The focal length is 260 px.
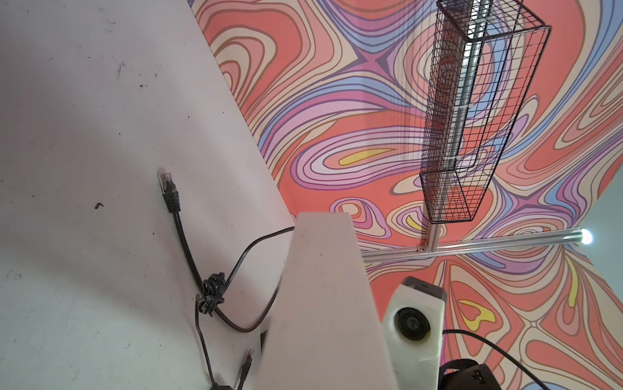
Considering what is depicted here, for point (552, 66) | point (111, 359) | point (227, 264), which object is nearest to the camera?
point (111, 359)

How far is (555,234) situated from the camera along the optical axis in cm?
86.5

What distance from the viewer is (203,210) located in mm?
375

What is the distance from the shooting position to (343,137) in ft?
2.10

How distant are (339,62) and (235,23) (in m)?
0.20

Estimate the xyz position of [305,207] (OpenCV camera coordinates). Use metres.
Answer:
(-0.015, 0.036, 0.817)

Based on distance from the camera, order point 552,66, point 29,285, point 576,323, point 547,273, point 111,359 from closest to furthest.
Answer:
point 29,285, point 111,359, point 552,66, point 576,323, point 547,273

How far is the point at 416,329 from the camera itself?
157mm

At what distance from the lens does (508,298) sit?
0.80 m

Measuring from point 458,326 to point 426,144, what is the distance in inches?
21.79

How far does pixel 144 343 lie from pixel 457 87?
60.9cm

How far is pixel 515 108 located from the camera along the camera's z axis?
57.7 cm

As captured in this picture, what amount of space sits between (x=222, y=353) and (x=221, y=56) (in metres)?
0.48

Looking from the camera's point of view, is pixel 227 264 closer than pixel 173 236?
No

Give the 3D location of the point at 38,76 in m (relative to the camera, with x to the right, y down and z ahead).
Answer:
(-0.204, -0.082, 0.205)

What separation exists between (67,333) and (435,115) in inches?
25.84

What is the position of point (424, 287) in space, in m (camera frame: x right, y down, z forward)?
(0.078, 0.060, 0.175)

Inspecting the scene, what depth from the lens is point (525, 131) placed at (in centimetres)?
62.3

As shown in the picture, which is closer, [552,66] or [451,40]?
[451,40]

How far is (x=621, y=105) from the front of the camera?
22.60 inches

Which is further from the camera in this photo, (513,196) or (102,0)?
(513,196)

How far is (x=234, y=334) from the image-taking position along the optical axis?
40.4 cm

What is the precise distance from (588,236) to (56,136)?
1298 mm
